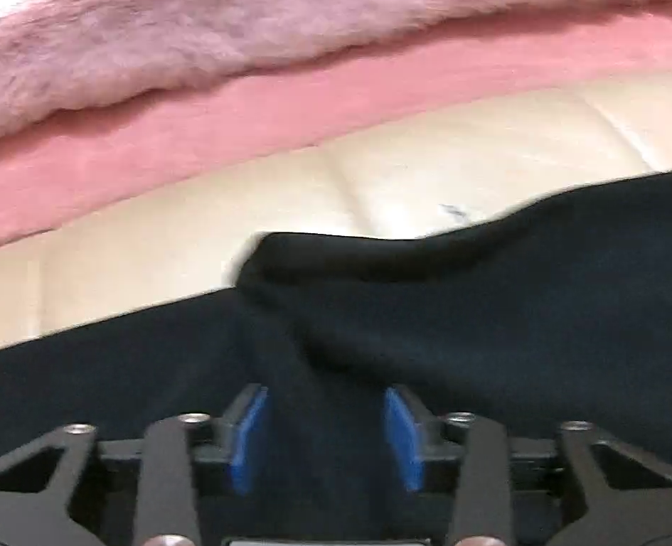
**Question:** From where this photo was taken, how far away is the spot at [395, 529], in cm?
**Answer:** Approx. 19.0 cm

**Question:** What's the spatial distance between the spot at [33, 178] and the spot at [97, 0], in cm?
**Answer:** Approx. 13.7 cm

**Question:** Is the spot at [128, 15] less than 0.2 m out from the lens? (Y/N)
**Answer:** N

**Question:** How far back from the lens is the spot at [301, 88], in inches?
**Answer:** Approx. 14.3 in

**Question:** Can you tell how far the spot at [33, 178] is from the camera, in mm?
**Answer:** Approx. 338 mm

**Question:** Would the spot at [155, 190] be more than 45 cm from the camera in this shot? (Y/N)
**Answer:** N

